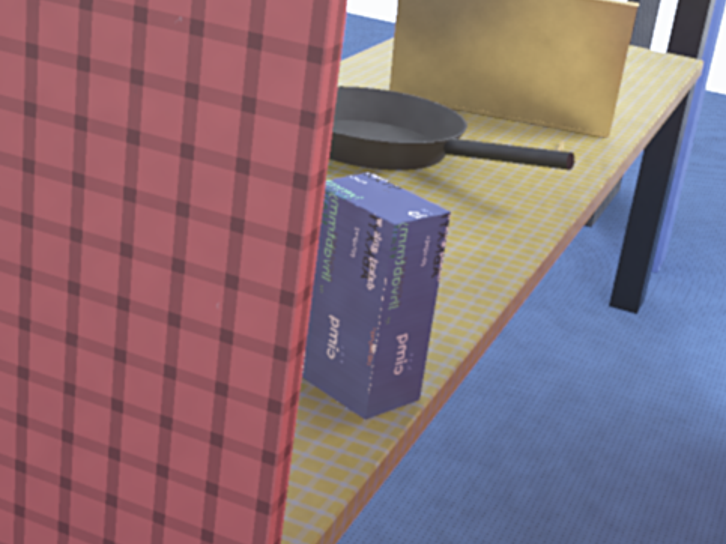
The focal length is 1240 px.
Query: Where along the depth axis is the pan located at <415, 125>, counting from the camera?
Result: Approx. 1.71m.
Query: Between point <435, 432> and the laptop located at <510, 48>, what's closest to the camera?
Result: The laptop located at <510, 48>.
Query: Tell me the distance between the camera and point <435, 117>.
Result: Approx. 1.69m.
Query: Does point <384, 71> fall at a range of less than 3m from the camera?
Result: Yes.
